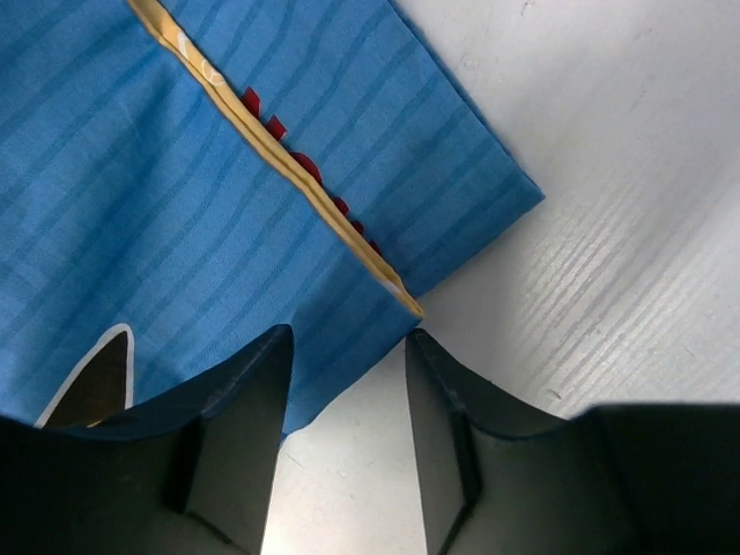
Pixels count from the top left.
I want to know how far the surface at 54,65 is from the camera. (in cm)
12.9 cm from the camera.
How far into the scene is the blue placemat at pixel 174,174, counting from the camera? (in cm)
Roughly 15.6 cm from the viewpoint.
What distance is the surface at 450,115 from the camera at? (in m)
The surface at 450,115 sits about 0.126 m away.
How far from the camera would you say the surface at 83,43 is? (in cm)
Maybe 13.2 cm.
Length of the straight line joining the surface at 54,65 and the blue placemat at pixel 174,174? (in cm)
Close to 4.3 cm.
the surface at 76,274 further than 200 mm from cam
nope
